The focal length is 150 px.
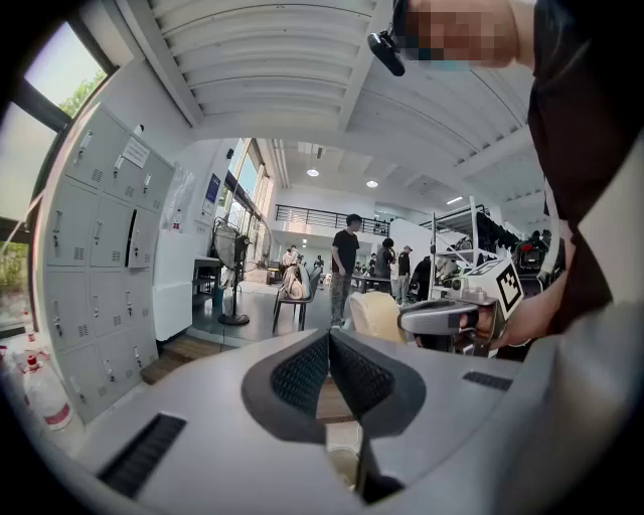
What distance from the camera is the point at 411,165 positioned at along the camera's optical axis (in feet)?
6.12

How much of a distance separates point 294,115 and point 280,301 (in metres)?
2.29

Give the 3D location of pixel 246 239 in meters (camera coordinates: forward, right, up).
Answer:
(1.879, -1.071, 0.185)

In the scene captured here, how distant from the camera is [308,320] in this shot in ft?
7.43

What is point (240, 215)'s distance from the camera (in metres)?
4.33

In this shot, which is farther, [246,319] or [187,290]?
[246,319]

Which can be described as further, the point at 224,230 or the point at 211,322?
the point at 224,230

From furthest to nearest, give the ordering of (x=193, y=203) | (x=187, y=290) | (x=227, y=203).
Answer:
(x=227, y=203) > (x=193, y=203) > (x=187, y=290)

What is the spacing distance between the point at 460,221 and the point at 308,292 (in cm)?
211.6

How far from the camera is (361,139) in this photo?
5.469 ft

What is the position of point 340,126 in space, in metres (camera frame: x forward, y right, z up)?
(1.525, 0.167, 1.549)

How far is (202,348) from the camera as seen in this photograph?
3.688 ft

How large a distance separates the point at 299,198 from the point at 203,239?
4.60 metres

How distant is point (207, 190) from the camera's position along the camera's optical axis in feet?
6.84

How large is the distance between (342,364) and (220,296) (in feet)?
9.47

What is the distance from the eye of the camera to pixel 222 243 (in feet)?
8.44

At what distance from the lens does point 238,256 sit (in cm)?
187.5

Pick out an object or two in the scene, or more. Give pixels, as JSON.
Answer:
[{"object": "container", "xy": [376, 315]}]
